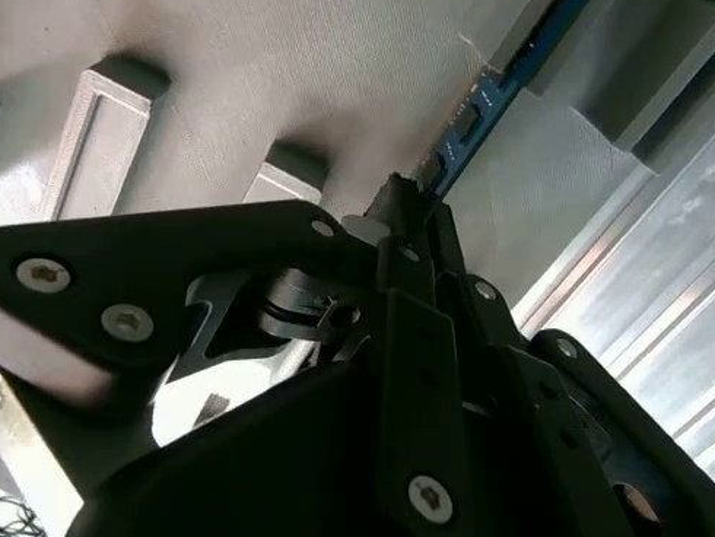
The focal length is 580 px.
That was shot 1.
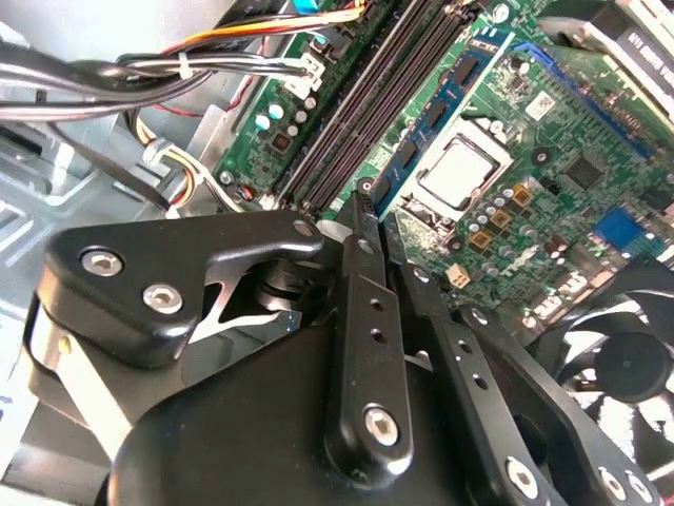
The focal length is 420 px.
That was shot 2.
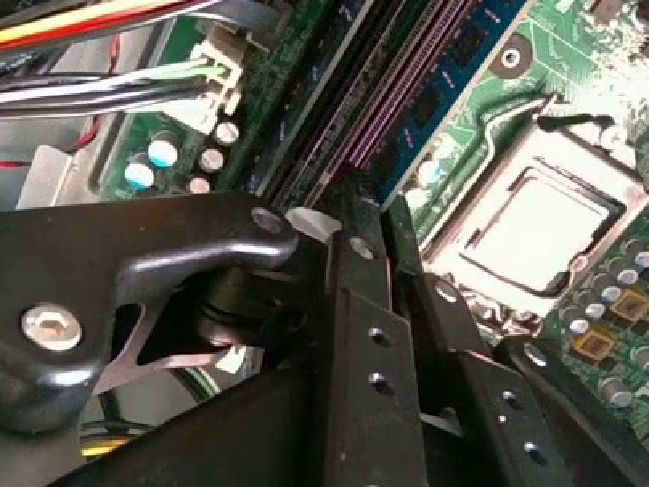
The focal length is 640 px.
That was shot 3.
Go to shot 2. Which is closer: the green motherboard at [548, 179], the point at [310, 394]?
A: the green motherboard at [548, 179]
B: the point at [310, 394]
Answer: B
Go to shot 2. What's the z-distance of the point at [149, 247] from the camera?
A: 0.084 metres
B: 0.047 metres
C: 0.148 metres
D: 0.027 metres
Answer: A
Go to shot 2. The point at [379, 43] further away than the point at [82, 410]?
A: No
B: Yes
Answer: B
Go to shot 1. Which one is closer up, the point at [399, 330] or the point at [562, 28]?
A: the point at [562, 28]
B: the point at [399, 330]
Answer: B
